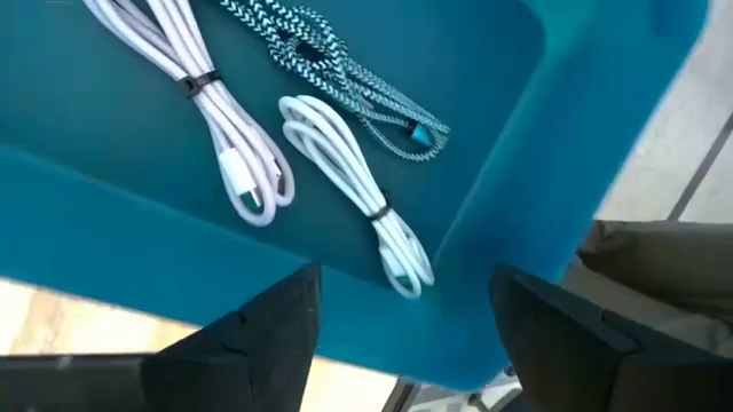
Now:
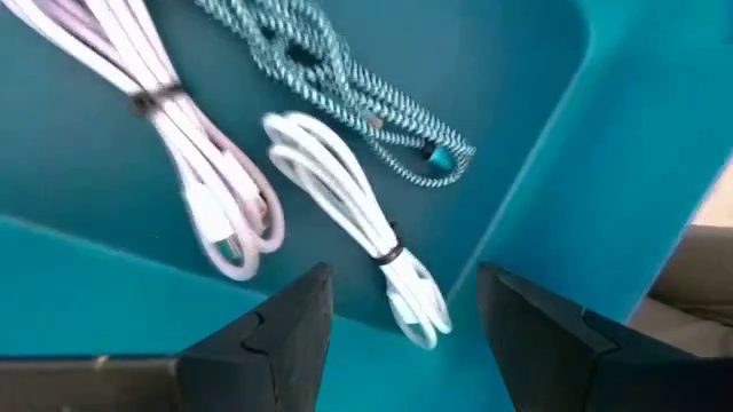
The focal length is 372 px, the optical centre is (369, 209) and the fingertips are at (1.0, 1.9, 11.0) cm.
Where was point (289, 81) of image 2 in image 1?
[298, 71]
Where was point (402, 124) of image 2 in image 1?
[387, 106]
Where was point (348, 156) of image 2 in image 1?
[345, 129]
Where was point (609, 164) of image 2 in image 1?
[561, 140]
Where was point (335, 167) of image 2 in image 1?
[334, 138]
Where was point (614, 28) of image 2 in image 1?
[566, 28]
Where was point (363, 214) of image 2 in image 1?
[358, 179]
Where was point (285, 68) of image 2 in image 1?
[296, 60]
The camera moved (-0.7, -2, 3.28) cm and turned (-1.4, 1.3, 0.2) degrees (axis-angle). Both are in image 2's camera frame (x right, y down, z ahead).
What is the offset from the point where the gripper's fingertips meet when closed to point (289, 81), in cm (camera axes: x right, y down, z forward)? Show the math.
In image 1: (298, 71)
Lens distortion: small
Corrected for the turn = (298, 71) rotated by (1.4, -1.3, -0.2) degrees = (288, 60)
Disparity in y = 60 - 81 = -21 px
Pixels from centre = 60 - 209 = -149 px
Depth = (focal length × move down - pixels from centre × move ahead) / disparity = (372 × (-2) - (-149) × 3.28) / (-21) = (-744 - (-488.72)) / (-21) = -255.28 / (-21) = 12.2 cm
Right of the camera = (x - centre x) × depth / focal length = (289 - 369) × 12.2 / 372 = -2.6 cm
Down from the camera = (y - centre y) × depth / focal length = (81 - 209) × 12.2 / 372 = -4.2 cm
Offset = (right, down, depth) - fingertips = (-2.6, -4.2, 12.2) - (1.0, 1.9, 11.0) = (-3.6, -6.1, 1.2) cm
Between the fingers? no
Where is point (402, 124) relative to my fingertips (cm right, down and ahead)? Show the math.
In image 1: (387, 106)
Lens distortion: small
Corrected for the turn = (387, 106) rotated by (1.4, -1.3, -0.2) degrees = (378, 96)
Disparity in y = 96 - 124 = -28 px
Pixels from centre = 96 - 209 = -113 px
Depth = (focal length × move down - pixels from centre × move ahead) / disparity = (372 × (-2) - (-113) × 3.28) / (-28) = (-744 - (-370.64)) / (-28) = -373.36 / (-28) = 13.3 cm
Right of the camera = (x - centre x) × depth / focal length = (402 - 369) × 13.3 / 372 = 1.2 cm
Down from the camera = (y - centre y) × depth / focal length = (124 - 209) × 13.3 / 372 = -3.0 cm
Offset = (right, down, depth) - fingertips = (1.2, -3.0, 13.3) - (1.0, 1.9, 11.0) = (0.2, -4.9, 2.3) cm
Between the fingers? no
